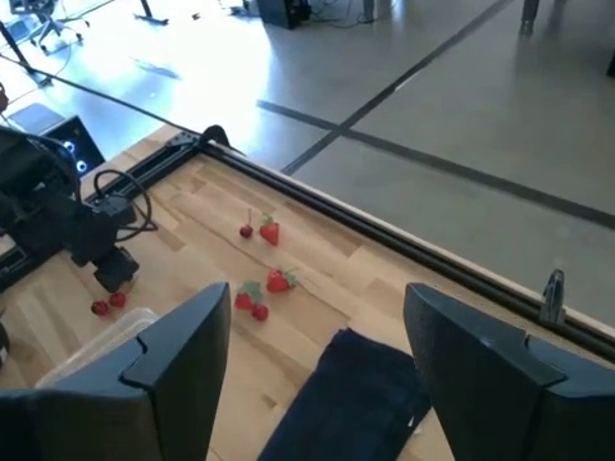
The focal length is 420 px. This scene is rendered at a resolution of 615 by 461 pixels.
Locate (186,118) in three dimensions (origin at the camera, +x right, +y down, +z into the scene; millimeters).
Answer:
(-838, -776, 2849)

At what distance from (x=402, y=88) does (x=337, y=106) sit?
419 millimetres

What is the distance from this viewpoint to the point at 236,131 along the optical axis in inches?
102.82

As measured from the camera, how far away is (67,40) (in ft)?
15.182

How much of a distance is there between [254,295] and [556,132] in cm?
206.0

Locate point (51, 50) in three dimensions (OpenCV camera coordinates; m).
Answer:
(-2.896, -2.042, 4.557)

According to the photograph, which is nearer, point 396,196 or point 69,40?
point 396,196

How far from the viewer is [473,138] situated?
2.169m

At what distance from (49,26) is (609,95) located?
5.232 meters

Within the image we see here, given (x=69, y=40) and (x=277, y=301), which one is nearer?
(x=277, y=301)

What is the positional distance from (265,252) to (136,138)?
2.460 m

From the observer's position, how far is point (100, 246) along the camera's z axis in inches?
21.00

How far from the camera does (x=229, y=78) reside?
3157 millimetres

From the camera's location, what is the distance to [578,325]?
1.598ft

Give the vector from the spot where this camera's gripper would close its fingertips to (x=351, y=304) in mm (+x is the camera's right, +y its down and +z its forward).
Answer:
(54, 83, 466)

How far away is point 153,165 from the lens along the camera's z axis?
88.2cm

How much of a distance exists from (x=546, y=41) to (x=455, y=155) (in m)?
1.285

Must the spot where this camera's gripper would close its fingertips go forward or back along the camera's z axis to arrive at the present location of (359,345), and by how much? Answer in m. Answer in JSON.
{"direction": "forward", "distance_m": 0.410}

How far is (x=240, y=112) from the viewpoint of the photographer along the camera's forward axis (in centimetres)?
276.9

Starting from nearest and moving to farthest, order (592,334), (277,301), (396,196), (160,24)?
1. (592,334)
2. (277,301)
3. (396,196)
4. (160,24)

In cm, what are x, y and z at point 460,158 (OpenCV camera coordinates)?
(75.2, -35.7, 208.5)

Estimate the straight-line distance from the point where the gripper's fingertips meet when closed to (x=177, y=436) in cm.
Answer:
5.4

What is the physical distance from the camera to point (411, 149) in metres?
2.189

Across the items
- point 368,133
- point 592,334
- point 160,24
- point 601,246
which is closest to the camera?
point 592,334

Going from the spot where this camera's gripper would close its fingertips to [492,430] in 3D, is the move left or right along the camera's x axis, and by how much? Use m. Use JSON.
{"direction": "right", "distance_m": 0.026}

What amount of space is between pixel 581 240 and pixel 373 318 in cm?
144.9

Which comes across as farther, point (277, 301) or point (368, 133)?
point (368, 133)
